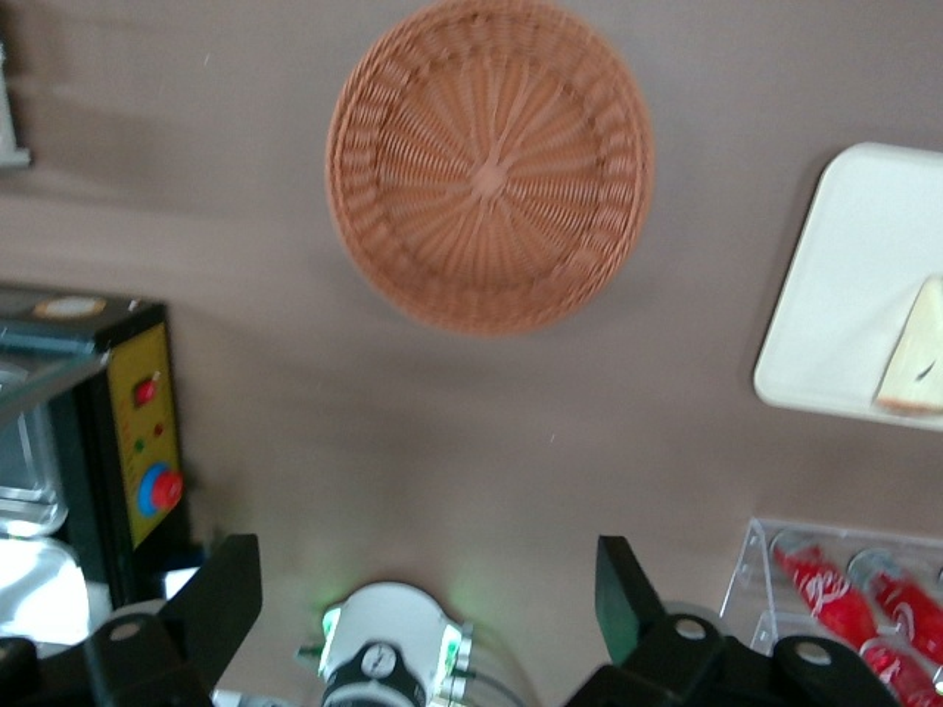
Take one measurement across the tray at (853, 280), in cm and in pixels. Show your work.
Actual span ~ 27.9 cm
Opposite edges: (846, 416), (883, 144)
Span in pixels = sqrt((883 - 846)**2 + (416 - 144)**2) = 275 px
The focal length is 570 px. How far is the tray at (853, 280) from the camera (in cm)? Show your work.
Distance = focal length * actual span / span in pixels = 570 * 27.9 / 275 = 57.8 cm
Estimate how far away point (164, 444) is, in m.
0.653
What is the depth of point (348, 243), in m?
0.538
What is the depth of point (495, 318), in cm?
56.5
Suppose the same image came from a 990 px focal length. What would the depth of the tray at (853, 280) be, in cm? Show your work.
Distance = focal length * actual span / span in pixels = 990 * 27.9 / 275 = 100.4 cm
